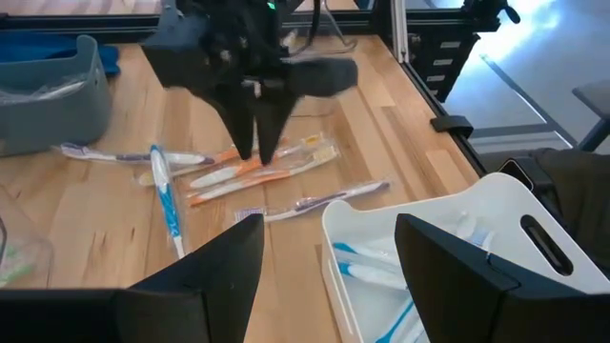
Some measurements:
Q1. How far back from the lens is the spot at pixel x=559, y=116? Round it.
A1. approximately 1.88 meters

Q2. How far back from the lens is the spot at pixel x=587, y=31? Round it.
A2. approximately 2.68 meters

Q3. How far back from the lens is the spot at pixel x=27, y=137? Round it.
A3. approximately 0.35 meters

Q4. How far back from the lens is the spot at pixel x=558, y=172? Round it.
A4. approximately 0.61 meters

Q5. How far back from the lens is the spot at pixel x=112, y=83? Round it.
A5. approximately 0.47 meters

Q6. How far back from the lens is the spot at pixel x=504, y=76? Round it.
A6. approximately 2.14 meters

